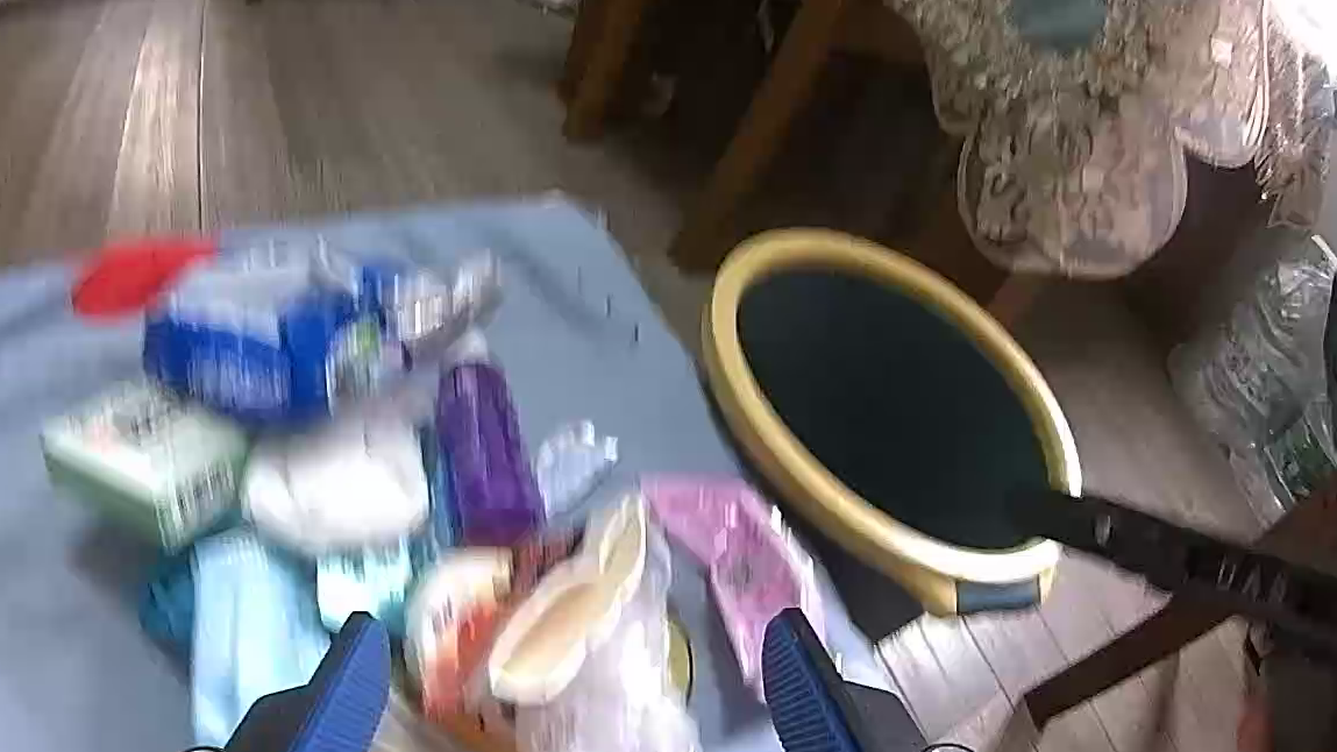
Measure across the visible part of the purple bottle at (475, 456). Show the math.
Real size ≈ 3.2 cm
Opposite edges: (445, 465), (522, 443)
Apparent size = sqrt((522 - 445)^2 + (465 - 443)^2) = 80 px
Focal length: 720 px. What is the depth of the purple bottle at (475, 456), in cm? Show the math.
Distance = focal length * real size / apparent size = 720 * 3.2 / 80 = 28.8 cm
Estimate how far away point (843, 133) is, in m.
1.305
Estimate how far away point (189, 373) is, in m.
0.229
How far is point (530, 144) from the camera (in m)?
0.957
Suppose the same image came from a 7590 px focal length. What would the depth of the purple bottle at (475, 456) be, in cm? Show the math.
Distance = focal length * real size / apparent size = 7590 * 3.2 / 80 = 303.6 cm
